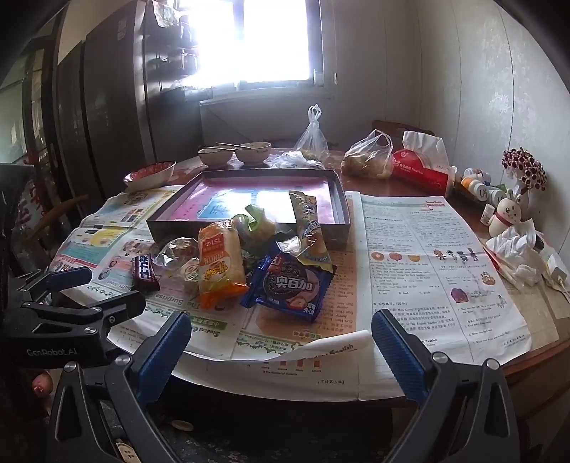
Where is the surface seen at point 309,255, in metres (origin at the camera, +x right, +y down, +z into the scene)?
(0.025, 0.006, 0.210)

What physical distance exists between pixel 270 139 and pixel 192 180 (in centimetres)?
111.9

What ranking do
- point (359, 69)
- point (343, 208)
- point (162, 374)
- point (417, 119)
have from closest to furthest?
point (162, 374)
point (343, 208)
point (359, 69)
point (417, 119)

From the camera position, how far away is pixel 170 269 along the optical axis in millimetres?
238

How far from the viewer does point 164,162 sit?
594 mm

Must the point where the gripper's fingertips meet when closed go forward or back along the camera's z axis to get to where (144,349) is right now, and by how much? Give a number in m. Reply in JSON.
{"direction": "back", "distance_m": 0.059}

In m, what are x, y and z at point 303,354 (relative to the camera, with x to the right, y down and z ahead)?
(0.016, 0.081, 0.155)

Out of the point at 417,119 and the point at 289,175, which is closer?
the point at 289,175

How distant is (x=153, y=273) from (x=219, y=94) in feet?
4.858

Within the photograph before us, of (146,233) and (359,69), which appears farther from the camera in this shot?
(359,69)

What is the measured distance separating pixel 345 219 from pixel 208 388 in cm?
26.6

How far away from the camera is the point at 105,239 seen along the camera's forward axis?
1.071 ft

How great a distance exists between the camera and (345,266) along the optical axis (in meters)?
0.262

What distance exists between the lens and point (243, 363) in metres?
0.163

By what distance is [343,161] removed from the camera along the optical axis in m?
0.538

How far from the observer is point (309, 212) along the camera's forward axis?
0.239 meters

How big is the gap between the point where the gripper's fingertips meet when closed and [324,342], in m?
0.053

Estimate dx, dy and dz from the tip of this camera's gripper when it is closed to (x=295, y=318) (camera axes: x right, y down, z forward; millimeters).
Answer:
(11, 31, 78)

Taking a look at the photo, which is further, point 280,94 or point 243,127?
point 243,127

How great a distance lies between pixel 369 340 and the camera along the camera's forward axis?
0.518ft

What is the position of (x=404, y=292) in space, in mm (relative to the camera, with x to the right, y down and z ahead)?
(142, 50, 223)

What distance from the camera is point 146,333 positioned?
0.598 feet

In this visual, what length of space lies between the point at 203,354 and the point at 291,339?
82 mm

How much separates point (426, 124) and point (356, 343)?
1.501 m

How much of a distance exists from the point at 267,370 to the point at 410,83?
1.688m

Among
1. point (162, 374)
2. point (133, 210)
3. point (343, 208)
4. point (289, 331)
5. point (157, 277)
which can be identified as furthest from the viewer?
point (133, 210)

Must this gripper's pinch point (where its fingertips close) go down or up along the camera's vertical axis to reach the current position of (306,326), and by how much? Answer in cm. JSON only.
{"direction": "down", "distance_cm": 3.7}
